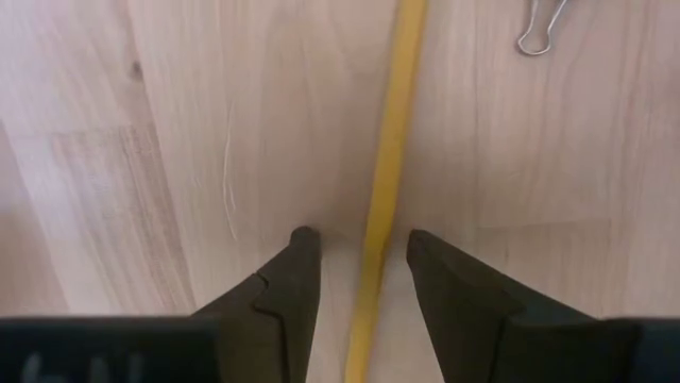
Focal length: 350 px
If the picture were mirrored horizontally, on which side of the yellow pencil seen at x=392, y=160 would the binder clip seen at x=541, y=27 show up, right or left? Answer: left
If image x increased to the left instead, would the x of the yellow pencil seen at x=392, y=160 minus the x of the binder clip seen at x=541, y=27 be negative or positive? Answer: positive
